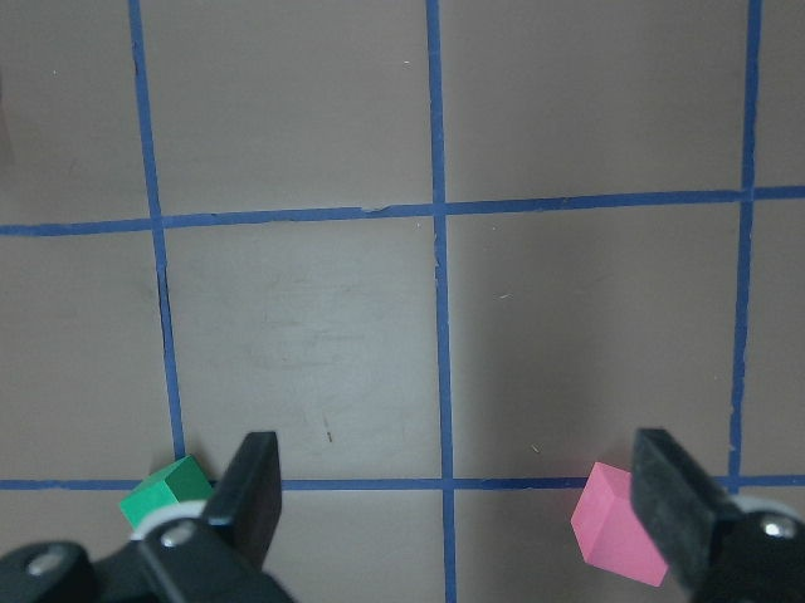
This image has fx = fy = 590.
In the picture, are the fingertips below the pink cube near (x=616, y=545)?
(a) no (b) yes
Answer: a
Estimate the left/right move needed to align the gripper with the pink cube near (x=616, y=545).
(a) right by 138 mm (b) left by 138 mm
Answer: a
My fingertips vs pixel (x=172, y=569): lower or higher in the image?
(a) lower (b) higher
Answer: b
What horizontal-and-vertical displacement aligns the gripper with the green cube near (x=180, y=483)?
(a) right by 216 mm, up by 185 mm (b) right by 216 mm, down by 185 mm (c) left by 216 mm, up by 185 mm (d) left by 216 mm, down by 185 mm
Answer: d
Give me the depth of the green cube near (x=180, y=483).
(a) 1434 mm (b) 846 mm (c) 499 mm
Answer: c
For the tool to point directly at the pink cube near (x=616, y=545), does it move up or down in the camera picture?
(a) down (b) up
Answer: a
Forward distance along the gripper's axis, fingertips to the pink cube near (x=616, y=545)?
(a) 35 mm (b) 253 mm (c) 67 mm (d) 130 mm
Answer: b
